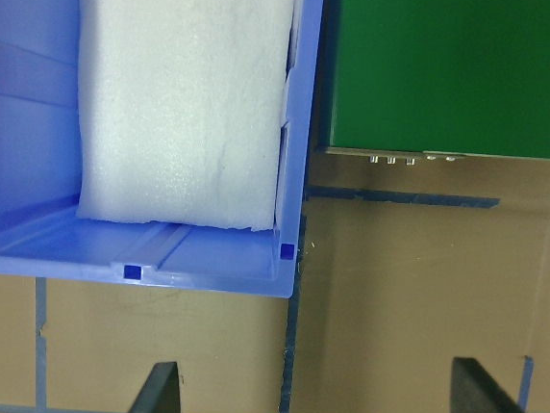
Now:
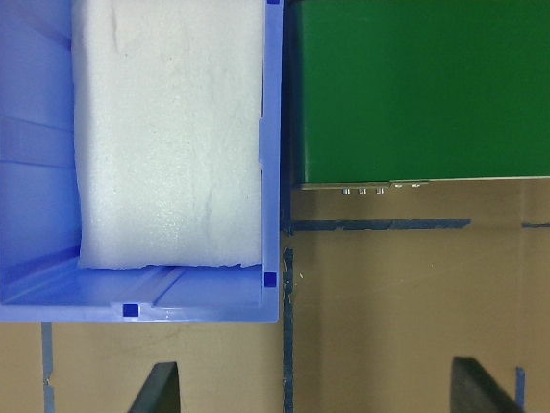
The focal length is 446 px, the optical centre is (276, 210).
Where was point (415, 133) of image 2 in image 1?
[458, 101]
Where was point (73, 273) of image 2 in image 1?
[71, 223]
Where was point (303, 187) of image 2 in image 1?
[328, 150]
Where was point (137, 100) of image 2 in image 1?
[151, 37]
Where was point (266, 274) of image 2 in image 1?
[283, 246]
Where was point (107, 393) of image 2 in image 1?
[101, 348]
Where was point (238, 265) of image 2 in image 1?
[249, 228]
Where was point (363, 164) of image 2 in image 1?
[397, 130]
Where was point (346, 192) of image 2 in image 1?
[374, 160]
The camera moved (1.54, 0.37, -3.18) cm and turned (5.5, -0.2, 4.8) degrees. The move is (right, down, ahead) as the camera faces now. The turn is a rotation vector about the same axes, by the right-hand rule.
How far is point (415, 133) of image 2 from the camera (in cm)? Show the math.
Match in image 1: (458, 101)
Lens distortion: small
Corrected for the turn = (458, 101) rotated by (-5.5, 0.2, -4.8) degrees = (448, 131)
Disparity in x = 448 − 415 = 33 px
Pixels from centre = 448 − 276 = 172 px
Depth = (focal length × move right − pixels from centre × move ahead) / disparity = (446 × 1.54 − 172 × (-3.18)) / 33 = (686.84 − (-546.96)) / 33 = 1233.8 / 33 = 37.4 cm
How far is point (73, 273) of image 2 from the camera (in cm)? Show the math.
Match in image 1: (71, 223)
Lens distortion: small
Corrected for the turn = (71, 223) rotated by (-5.5, 0.2, -4.8) degrees = (75, 283)
Disparity in y = 283 − 273 = 10 px
Pixels from centre = 283 − 210 = 73 px
Depth = (focal length × move down − pixels from centre × move ahead) / disparity = (446 × 0.37 − 73 × (-3.18)) / 10 = (165.02 − (-232.14)) / 10 = 397.16 / 10 = 39.7 cm
